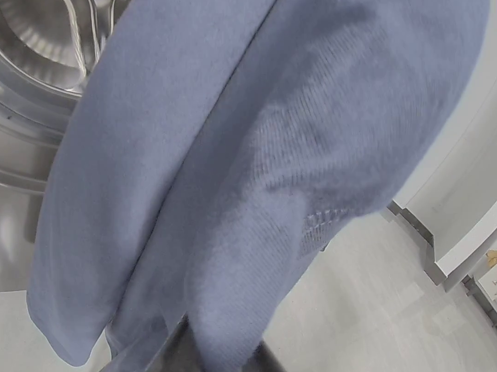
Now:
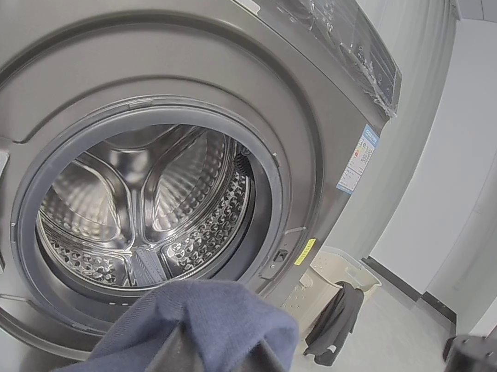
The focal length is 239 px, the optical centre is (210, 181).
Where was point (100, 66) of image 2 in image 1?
out of view
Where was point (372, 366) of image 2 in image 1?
[360, 262]
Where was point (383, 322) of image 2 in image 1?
[367, 225]
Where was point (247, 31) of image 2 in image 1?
out of view
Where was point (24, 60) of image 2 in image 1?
out of view
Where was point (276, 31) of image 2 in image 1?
out of view
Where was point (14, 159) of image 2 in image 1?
moved
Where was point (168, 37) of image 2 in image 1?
out of view
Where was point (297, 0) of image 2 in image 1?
out of view
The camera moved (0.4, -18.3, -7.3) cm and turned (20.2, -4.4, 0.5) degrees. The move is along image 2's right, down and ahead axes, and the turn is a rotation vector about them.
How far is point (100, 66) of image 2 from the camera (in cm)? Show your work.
Same point in image 1: out of view, so can't triangulate
Estimated depth ≈ 16.5 cm
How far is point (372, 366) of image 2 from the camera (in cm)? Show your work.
Same point in image 1: (360, 262)
Lens distortion: too large to triangulate
Estimated depth ≈ 75.8 cm
